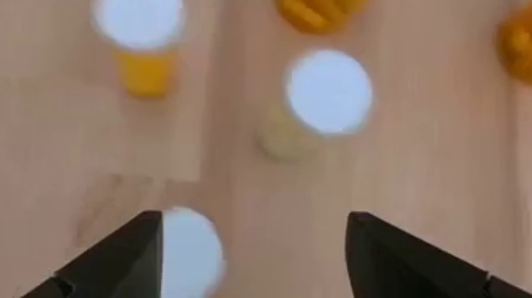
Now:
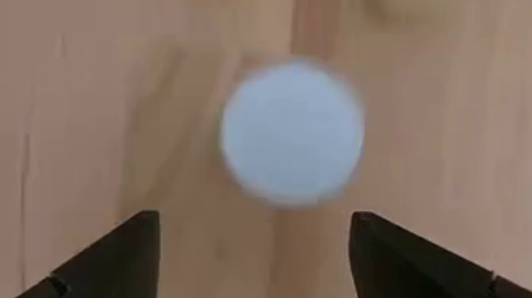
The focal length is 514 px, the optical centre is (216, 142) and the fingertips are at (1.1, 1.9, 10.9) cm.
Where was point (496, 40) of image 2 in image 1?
[350, 175]
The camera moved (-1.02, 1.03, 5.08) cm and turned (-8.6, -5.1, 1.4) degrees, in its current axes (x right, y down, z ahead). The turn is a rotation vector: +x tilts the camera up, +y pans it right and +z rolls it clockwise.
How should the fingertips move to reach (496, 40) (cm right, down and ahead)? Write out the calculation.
In image 1: (350, 175)
Lens distortion: small
Corrected for the turn = (350, 175) rotated by (8.6, 5.1, -1.4) degrees = (400, 94)
Parallax in x = 400 − 496 = -96 px
Pixels from centre = 400 − 216 = 184 px
Depth = (focal length × move right − pixels from centre × move ahead) ÷ parallax = (514 × (-1.02) − 184 × 5.08) ÷ (-96) = (-524.28 − 934.72) ÷ (-96) = -1459 ÷ (-96) = 15.2 cm
Right of the camera = (x − centre x) × depth ÷ focal length = (496 − 216) × 15.2 ÷ 514 = 8.3 cm
Down from the camera = (y − centre y) × depth ÷ focal length = (40 − 142) × 15.2 ÷ 514 = -3.0 cm
Offset = (right, down, depth) − fingertips = (8.3, -3.0, 15.2) − (1.1, 1.9, 10.9) = (7.2, -4.9, 4.3) cm
Between the fingers? no
